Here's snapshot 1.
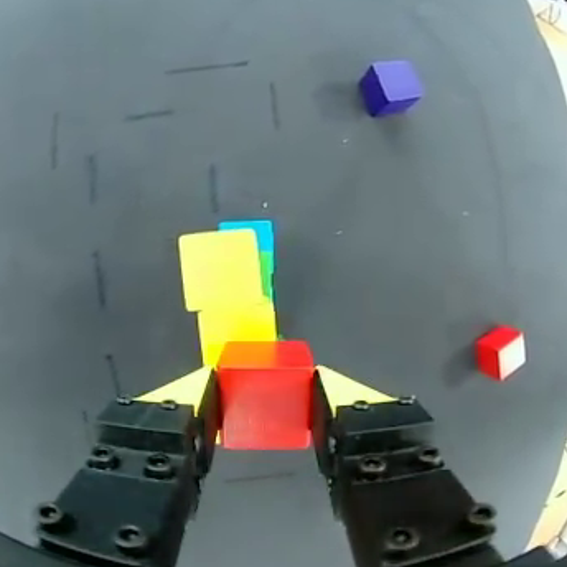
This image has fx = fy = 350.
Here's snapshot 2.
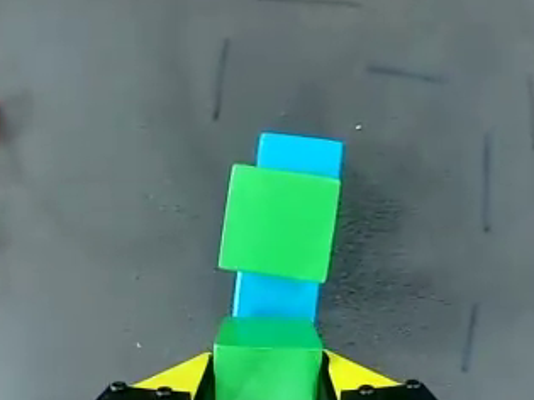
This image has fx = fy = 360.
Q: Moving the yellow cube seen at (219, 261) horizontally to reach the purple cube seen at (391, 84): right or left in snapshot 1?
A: right
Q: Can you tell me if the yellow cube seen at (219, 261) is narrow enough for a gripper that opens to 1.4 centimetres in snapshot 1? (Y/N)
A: N
